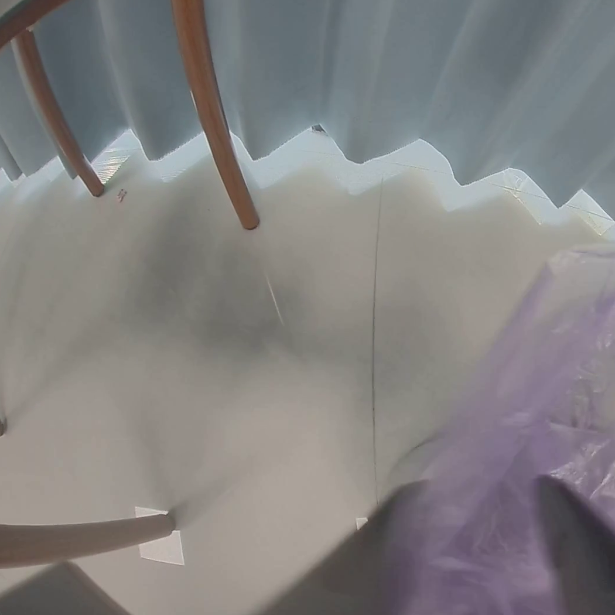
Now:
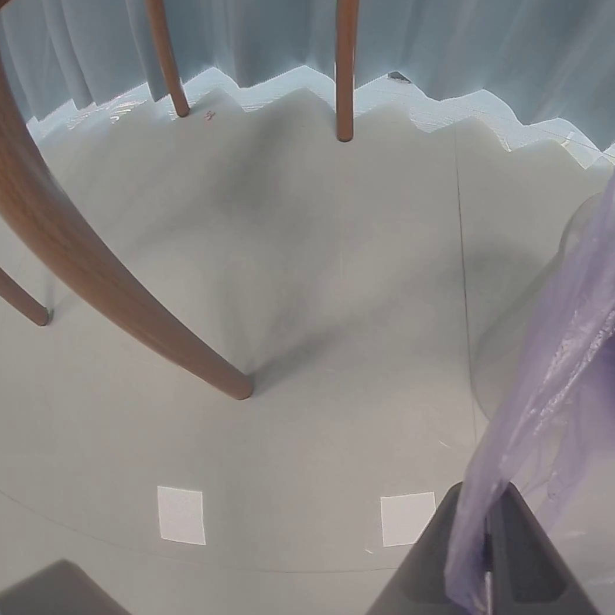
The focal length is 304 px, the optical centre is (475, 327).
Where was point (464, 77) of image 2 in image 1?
[390, 133]
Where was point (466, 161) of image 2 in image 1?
[390, 239]
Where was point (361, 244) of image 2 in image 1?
[263, 367]
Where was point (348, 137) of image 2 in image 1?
[253, 224]
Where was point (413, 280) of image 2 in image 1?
[318, 409]
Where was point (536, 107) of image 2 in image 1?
[477, 163]
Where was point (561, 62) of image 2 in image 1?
[503, 111]
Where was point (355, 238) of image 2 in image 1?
[257, 360]
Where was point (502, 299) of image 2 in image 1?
[419, 420]
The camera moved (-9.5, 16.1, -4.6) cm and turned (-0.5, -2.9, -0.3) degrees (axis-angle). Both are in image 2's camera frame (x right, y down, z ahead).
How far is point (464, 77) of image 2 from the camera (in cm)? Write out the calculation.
Match in image 1: (390, 133)
Lens distortion: too large to triangulate
Depth by eye ≈ 49.2 cm
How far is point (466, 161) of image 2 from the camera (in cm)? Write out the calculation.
Match in image 1: (390, 239)
Lens distortion: too large to triangulate
Depth by eye ≈ 52.0 cm
